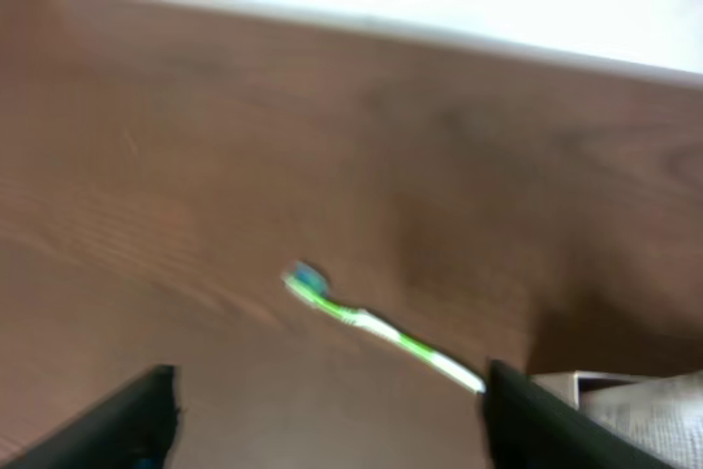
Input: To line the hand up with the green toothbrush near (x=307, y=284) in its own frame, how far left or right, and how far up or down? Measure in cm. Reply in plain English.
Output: To line the gripper up with the green toothbrush near (x=307, y=284) in its own frame, it should move 1.1 cm to the left and 13.7 cm down.
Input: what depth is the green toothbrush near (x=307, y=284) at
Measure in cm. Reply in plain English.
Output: The estimated depth of the green toothbrush from the camera is 38.4 cm.
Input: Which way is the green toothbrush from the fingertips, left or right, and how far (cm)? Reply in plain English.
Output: The side offset from the fingertips to the green toothbrush works out to 1.1 cm to the left.
